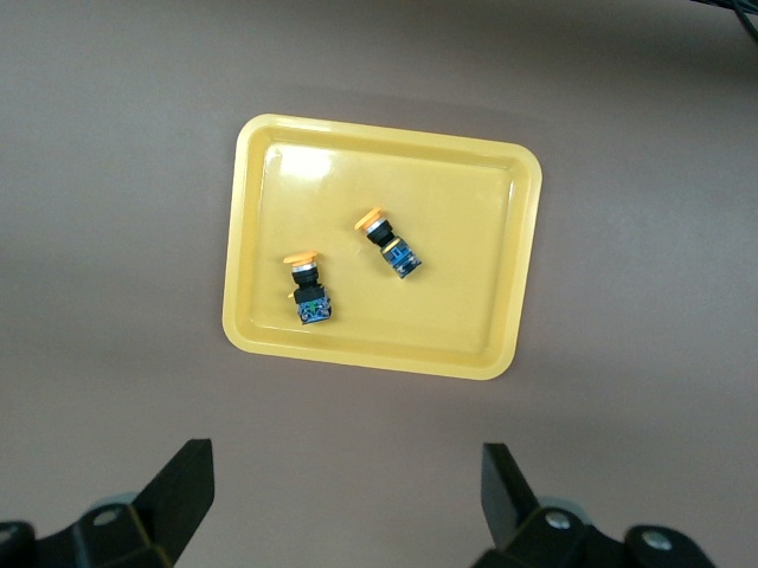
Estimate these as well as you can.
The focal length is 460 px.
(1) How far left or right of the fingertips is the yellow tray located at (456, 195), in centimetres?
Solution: 10 to the right
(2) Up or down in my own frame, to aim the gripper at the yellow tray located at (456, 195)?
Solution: up
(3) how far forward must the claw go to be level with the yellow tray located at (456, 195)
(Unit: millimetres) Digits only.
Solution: 378
